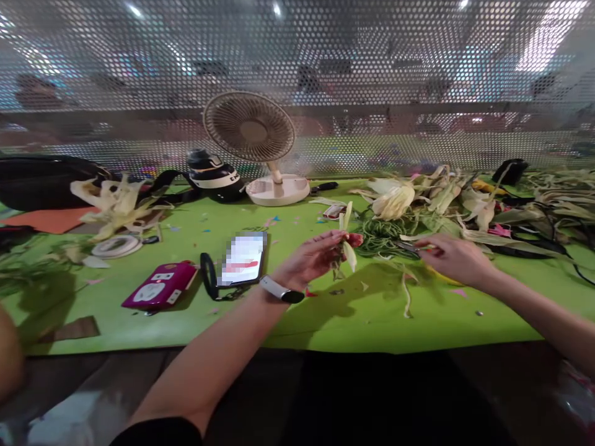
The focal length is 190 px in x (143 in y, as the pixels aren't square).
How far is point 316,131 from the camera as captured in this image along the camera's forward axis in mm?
1318

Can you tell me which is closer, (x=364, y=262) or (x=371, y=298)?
(x=371, y=298)

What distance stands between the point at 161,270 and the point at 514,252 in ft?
2.357

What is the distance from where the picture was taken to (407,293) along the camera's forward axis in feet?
0.994

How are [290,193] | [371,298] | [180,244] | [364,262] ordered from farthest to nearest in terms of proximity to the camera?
[290,193], [180,244], [364,262], [371,298]

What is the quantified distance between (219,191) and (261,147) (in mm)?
243

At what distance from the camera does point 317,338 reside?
296 millimetres

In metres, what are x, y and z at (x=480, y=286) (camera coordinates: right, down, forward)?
(0.227, 0.108, 0.193)

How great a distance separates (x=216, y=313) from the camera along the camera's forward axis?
380 mm

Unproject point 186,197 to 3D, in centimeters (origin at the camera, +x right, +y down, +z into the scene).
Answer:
(-32.4, -10.2, 72.4)

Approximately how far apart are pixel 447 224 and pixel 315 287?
1.141ft

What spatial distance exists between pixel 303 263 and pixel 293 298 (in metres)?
0.075

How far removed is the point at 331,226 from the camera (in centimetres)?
50.5

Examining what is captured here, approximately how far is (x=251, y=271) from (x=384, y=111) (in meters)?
0.604

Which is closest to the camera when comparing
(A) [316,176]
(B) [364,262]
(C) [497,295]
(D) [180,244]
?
(C) [497,295]

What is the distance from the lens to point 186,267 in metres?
0.466

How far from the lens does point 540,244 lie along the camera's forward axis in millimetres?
301

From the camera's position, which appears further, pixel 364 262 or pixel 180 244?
pixel 180 244

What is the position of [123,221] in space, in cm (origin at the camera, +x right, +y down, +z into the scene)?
(-42.3, -0.6, 64.7)

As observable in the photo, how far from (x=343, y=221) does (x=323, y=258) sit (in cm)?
9.1

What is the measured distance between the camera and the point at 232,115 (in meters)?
0.477

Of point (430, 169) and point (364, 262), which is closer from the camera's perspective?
point (364, 262)

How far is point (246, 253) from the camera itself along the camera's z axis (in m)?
0.478
